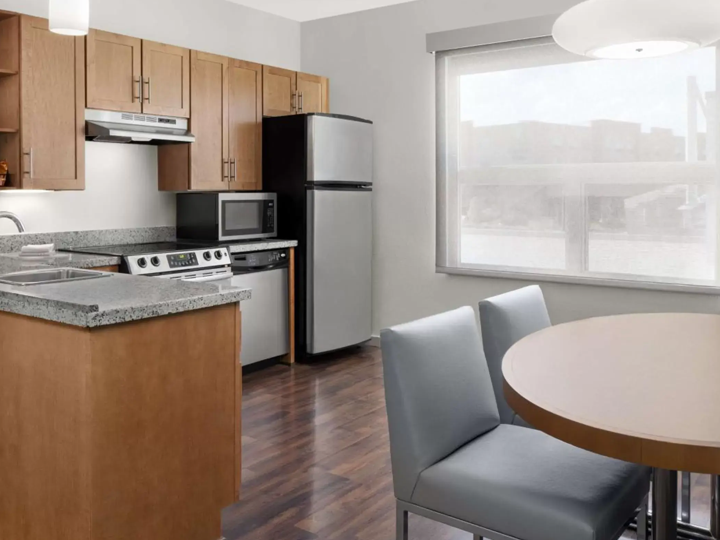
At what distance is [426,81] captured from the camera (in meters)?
5.31

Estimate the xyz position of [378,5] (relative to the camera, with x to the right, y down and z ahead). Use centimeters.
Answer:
(14, -199, 549)

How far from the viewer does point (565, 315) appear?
483 centimetres

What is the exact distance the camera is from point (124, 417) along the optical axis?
2.04 metres

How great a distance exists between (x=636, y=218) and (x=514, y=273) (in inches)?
33.6

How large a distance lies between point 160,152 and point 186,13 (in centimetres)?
99

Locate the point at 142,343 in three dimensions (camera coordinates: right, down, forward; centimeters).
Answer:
(-63, 21, 208)

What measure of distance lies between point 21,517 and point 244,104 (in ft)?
11.1

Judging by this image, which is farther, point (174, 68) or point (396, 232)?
point (396, 232)

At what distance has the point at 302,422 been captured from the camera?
3.73 meters

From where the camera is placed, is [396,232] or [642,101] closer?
[642,101]

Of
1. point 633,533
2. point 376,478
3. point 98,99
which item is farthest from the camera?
point 98,99

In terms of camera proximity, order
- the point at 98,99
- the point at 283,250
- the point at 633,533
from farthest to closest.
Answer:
the point at 283,250 → the point at 98,99 → the point at 633,533

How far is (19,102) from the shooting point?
3.61 meters

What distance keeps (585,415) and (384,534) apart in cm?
130

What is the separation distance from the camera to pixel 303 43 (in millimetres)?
5960

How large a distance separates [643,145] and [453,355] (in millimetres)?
3032

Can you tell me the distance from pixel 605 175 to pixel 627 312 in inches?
34.2

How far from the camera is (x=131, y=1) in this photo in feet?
14.9

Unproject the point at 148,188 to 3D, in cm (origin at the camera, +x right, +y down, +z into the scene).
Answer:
(-140, -54, 474)

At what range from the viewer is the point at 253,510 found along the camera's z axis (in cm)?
268

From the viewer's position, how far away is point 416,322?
77.7 inches

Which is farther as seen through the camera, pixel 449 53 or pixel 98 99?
pixel 449 53
